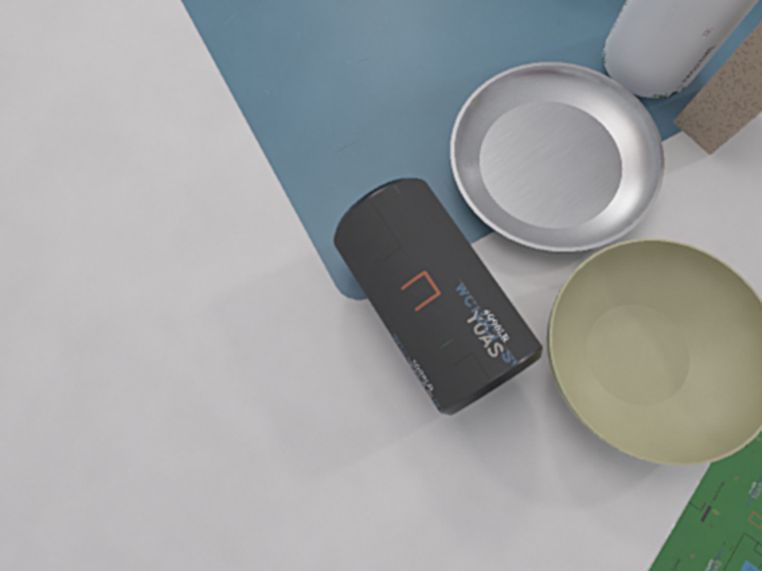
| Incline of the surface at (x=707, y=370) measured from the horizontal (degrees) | 24 deg |
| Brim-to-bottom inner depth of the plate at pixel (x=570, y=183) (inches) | 0.5 inches |
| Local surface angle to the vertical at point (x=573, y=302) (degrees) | 54 deg |
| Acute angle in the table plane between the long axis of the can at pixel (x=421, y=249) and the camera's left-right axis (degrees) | 59 deg |
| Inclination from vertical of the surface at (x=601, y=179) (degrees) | 90 deg |
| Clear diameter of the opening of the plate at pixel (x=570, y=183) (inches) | 5.3 inches |
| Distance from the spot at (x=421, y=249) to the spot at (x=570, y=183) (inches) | 5.5 inches |
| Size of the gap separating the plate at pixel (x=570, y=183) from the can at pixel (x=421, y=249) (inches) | 1.0 inches |
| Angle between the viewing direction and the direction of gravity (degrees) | 17 deg |
